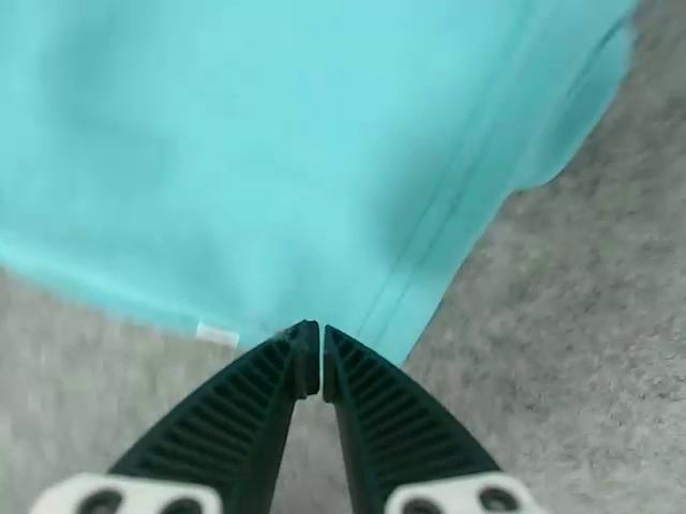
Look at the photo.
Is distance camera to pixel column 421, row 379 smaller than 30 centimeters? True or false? true
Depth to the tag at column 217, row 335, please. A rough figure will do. Somewhere near 19 centimeters.
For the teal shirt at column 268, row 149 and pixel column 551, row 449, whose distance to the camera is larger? Pixel column 551, row 449 is the farther one.
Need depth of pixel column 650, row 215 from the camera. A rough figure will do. The camera is 17 centimeters from pixel column 650, row 215.
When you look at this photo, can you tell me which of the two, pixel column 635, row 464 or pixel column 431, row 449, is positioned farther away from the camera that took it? Pixel column 635, row 464.
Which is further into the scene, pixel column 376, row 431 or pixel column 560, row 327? Pixel column 560, row 327 is farther.
